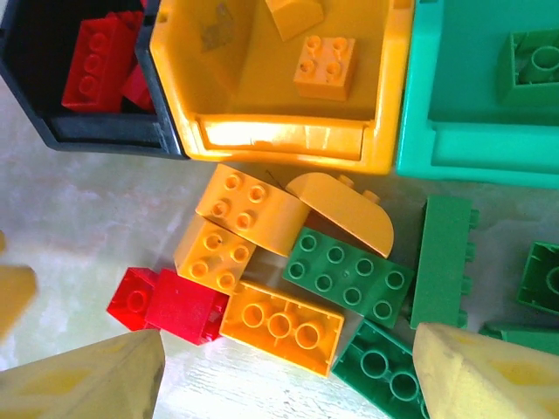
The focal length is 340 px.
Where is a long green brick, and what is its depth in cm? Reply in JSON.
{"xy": [441, 285], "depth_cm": 15.4}
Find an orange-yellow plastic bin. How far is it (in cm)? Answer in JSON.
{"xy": [225, 65], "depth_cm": 21.6}
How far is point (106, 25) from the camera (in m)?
0.233
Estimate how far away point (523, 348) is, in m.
0.072
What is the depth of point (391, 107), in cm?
15.1
